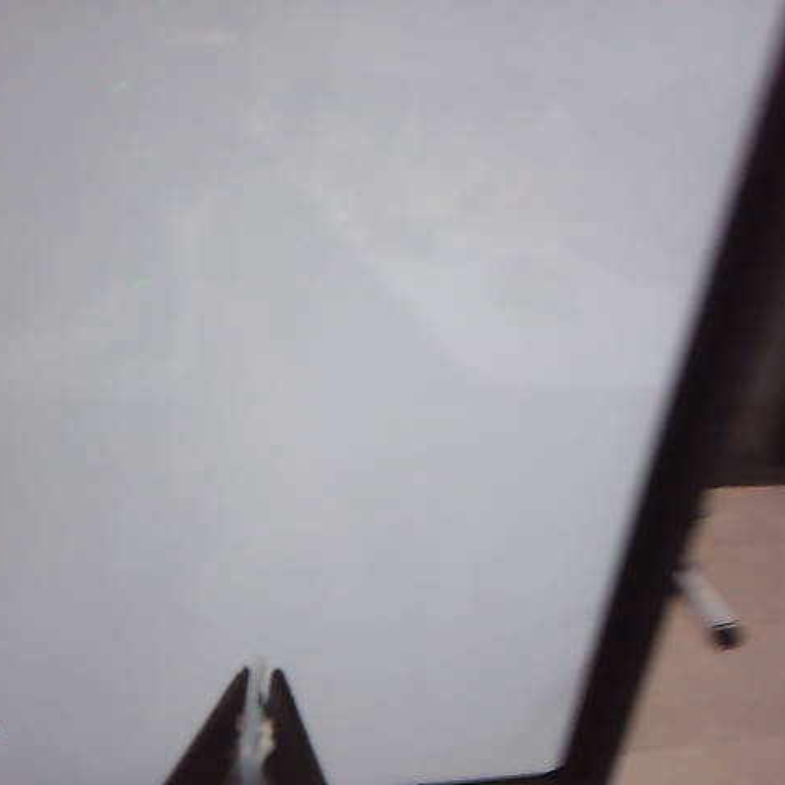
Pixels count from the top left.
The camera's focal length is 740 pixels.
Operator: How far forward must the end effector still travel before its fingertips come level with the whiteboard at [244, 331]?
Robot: 27.7 cm
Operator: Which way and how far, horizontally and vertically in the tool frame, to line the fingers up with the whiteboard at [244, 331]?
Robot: Left: 4.1 cm; down: 9.1 cm
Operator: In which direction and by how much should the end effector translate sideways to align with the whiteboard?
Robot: Left: 4.1 cm
